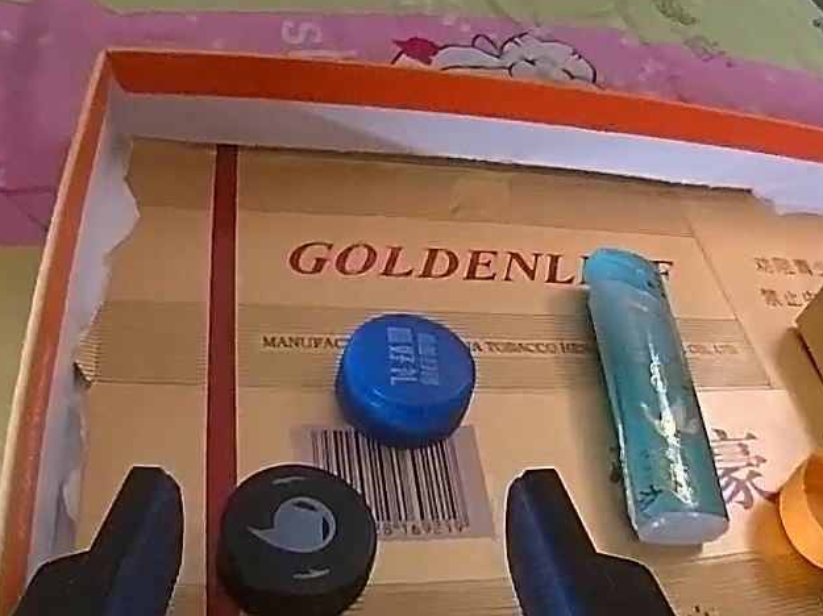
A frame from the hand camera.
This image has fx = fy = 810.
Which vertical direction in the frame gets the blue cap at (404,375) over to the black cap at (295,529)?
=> Down.
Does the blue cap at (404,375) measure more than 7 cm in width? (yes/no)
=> No.
